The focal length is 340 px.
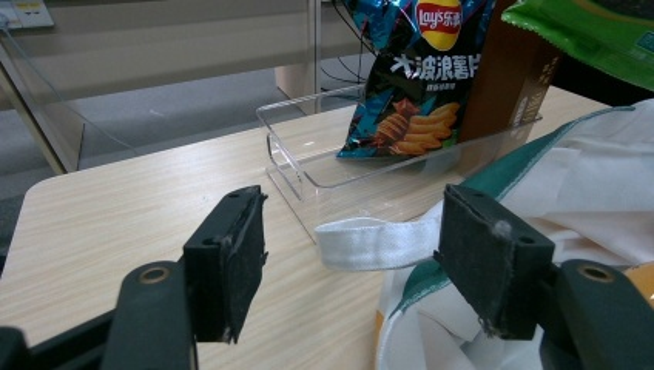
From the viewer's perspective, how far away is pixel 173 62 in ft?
4.544

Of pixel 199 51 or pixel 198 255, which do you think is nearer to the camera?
pixel 198 255

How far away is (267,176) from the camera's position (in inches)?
15.26

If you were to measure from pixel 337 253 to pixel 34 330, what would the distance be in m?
0.230

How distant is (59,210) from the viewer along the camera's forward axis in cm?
34.0

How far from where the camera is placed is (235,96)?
7.048ft

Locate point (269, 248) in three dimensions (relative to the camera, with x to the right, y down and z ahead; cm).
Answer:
(-5.2, 5.7, 30.2)

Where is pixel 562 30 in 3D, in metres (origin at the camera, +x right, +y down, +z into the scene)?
(0.156, -0.103, 0.220)

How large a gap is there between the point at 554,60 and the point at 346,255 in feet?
0.879

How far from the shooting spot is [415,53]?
12.14 inches

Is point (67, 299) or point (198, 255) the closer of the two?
point (198, 255)

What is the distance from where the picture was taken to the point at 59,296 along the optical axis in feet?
0.858

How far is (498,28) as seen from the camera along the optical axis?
290mm

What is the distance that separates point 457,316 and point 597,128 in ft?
0.499

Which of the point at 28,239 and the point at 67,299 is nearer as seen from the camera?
the point at 67,299

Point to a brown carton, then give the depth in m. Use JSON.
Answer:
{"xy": [506, 76], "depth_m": 0.300}

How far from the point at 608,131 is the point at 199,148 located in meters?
0.411

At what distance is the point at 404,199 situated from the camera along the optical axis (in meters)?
0.357
